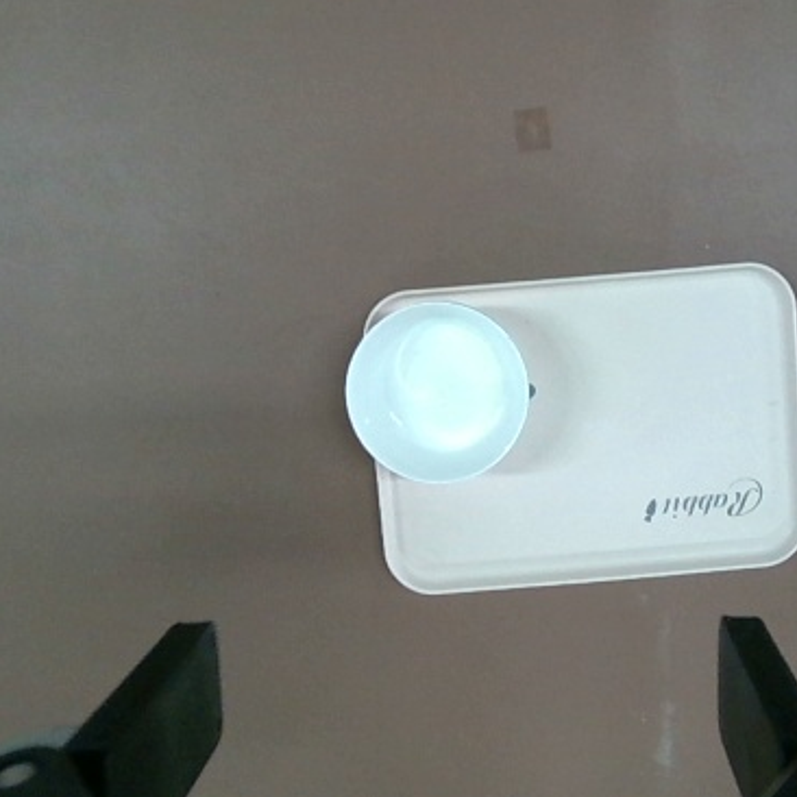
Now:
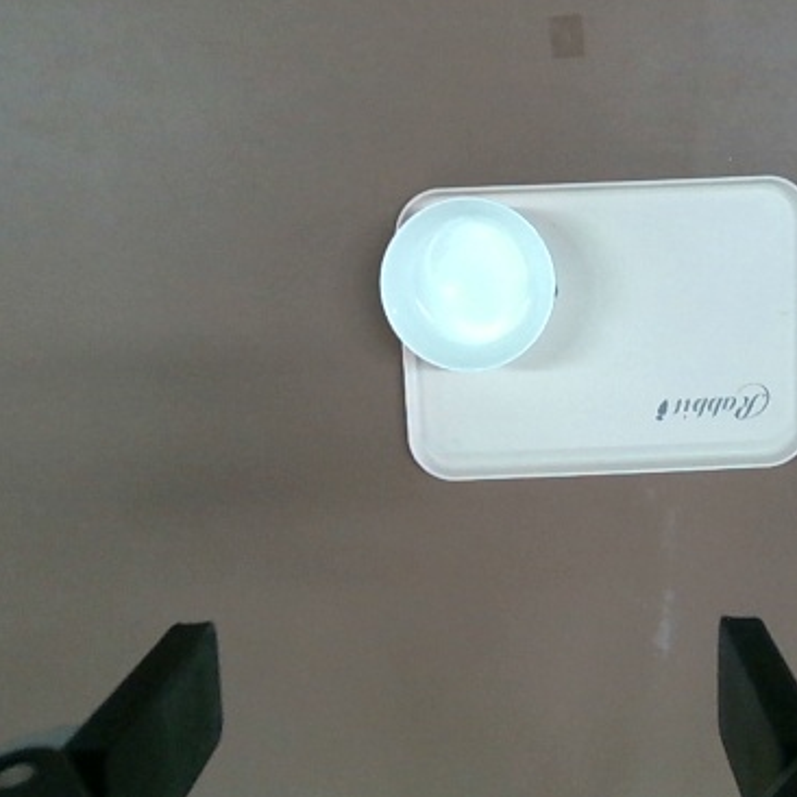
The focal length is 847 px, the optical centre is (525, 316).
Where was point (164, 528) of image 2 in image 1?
[131, 655]
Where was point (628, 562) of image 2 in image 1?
[623, 674]
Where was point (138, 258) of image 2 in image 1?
[99, 373]
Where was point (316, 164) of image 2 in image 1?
[280, 270]
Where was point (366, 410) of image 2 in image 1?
[340, 523]
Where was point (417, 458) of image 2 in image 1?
[394, 572]
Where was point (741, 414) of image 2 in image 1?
[734, 512]
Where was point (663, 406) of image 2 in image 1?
[651, 506]
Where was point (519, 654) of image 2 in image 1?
[512, 777]
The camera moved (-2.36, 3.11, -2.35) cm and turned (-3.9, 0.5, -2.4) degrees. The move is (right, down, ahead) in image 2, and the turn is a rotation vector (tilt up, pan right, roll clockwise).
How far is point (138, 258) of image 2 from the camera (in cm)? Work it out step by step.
Same point in image 1: (99, 373)
Lens distortion: small
Without the rotation = (99, 373) rotated by (3.9, -0.5, 2.4) degrees = (90, 297)
Parallax in x = 90 − 138 = -48 px
Pixels from centre = 90 − 525 = -435 px
Depth = (focal length × move right − pixels from centre × move ahead) / parallax = (847 × (-2.36) − (-435) × (-2.35)) / (-48) = (-1998.92 − 1022.25) / (-48) = -3021.17 / (-48) = 62.9 cm
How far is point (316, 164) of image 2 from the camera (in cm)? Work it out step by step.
Same point in image 1: (280, 270)
Lens distortion: small
Without the rotation = (280, 270) rotated by (3.9, -0.5, 2.4) degrees = (274, 201)
Parallax in x = 274 − 316 = -42 px
Pixels from centre = 274 − 525 = -251 px
Depth = (focal length × move right − pixels from centre × move ahead) / parallax = (847 × (-2.36) − (-251) × (-2.35)) / (-42) = (-1998.92 − 589.85) / (-42) = -2588.77 / (-42) = 61.6 cm
